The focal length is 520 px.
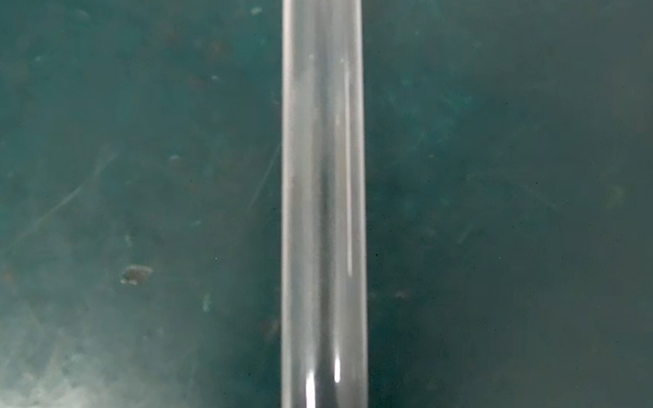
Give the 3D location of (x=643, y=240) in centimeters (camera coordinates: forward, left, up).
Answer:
(10.6, -6.4, -0.6)

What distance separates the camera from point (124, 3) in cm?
10.0

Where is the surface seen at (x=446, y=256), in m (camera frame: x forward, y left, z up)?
(0.103, -0.024, -0.009)

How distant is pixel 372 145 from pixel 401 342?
3.6cm

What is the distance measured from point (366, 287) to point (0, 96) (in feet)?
0.255

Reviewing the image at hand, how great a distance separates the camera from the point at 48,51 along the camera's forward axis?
0.325 feet

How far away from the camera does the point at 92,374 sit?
10.0 centimetres

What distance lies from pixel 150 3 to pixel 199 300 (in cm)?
5.4

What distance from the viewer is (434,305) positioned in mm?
103

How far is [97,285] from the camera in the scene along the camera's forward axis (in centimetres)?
10.0

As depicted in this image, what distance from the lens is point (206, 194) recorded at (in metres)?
0.101

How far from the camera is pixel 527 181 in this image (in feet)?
0.342

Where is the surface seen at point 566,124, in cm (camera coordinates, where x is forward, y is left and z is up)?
(10.5, -4.9, 1.5)

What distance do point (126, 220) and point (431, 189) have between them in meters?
0.059

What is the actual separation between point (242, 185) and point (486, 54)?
0.054 metres

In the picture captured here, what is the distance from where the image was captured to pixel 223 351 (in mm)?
101

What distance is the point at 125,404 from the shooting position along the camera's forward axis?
0.100 meters
